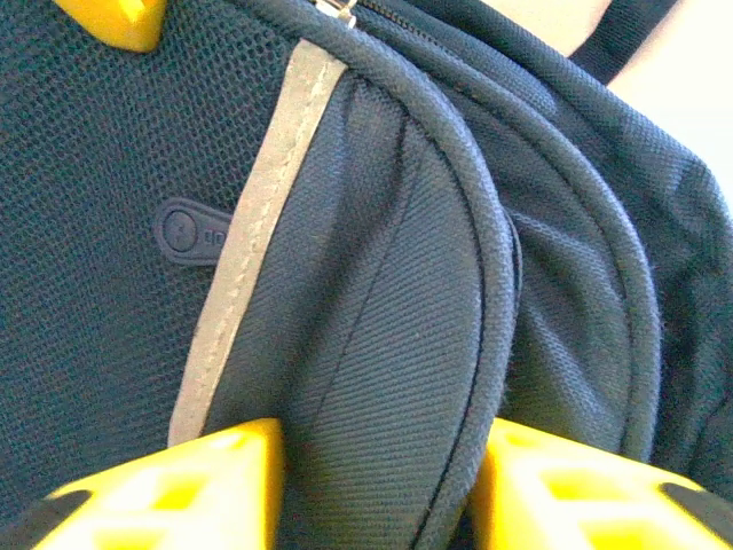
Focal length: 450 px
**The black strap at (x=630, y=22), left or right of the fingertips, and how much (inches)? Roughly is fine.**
Right: 5 in.

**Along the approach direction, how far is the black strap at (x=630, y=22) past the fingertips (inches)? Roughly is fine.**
6 in.

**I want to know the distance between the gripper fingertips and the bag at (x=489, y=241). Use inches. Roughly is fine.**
2 in.

